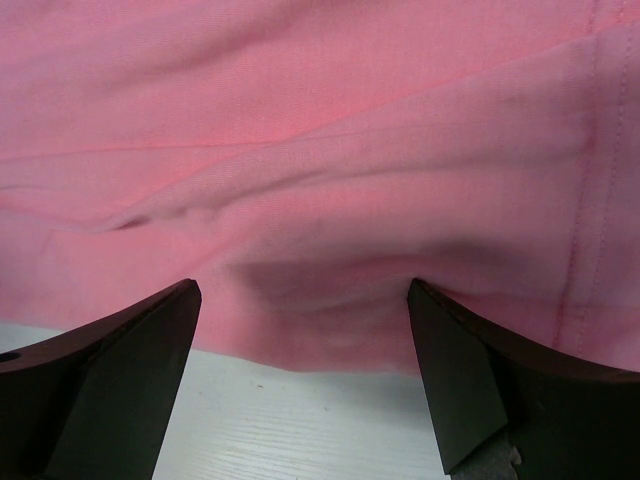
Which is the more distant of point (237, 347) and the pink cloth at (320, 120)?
point (237, 347)
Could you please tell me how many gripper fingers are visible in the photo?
There are two gripper fingers visible.
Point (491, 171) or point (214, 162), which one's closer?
point (491, 171)
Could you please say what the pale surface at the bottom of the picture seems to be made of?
It seems to be made of wood or a wood-look material, with a faint grain.
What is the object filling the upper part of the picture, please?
A wrinkled pink cloth
